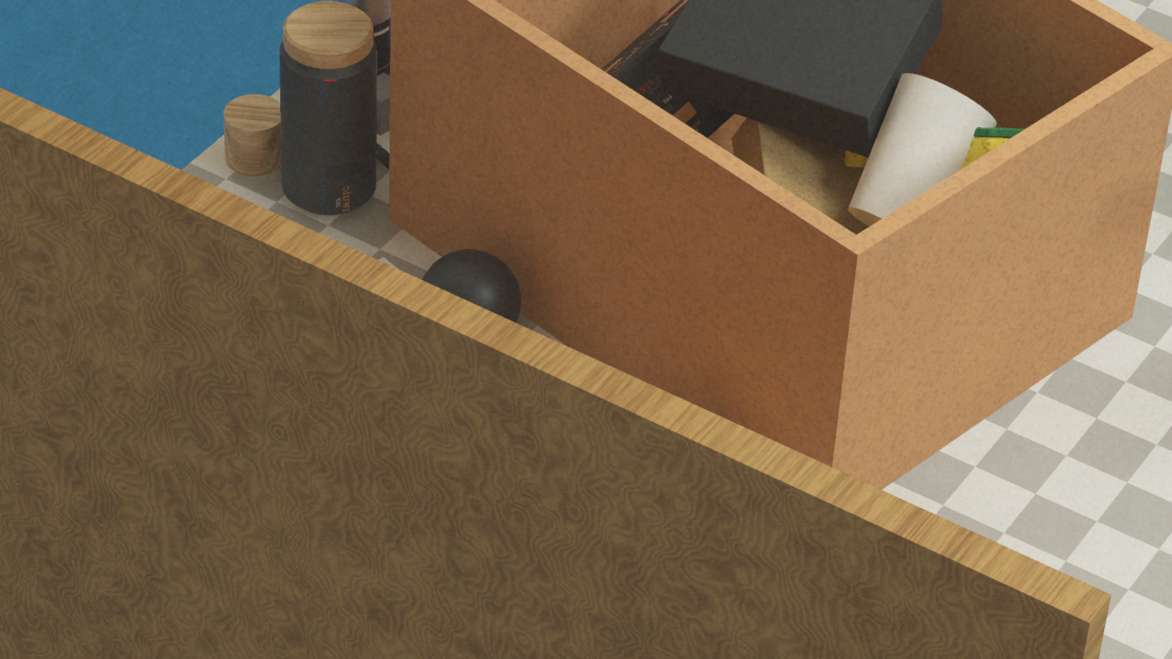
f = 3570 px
- what is distance between the jar at pixel column 328, row 107 and the cup at pixel column 916, row 145
Answer in metres.
- Estimated: 0.39m.
- How much distance separates the camera from the cylinder at pixel column 253, row 135, in metres?
- Around 2.41m.
- Between the surface at column 602, row 235 and the surface at column 124, row 329, which is nearer the lens?
- The surface at column 124, row 329 is nearer.
- So is the surface at column 1155, row 565 further from the camera than 1.5m, would you say?
- Yep.
- Can you tell how far the jar at pixel column 328, row 107 is from the camera, in metres?
- That's 2.34m.
- Could you estimate how far the cup at pixel column 916, row 145 is from the camera, in metres?
- The depth is 2.22m.
- I need to know if the surface at column 881, row 376 is closer than 1m to the camera.
- Nope.
- Estimate the camera's range to the surface at column 335, row 195. Answer in metres.
- 2.39m.
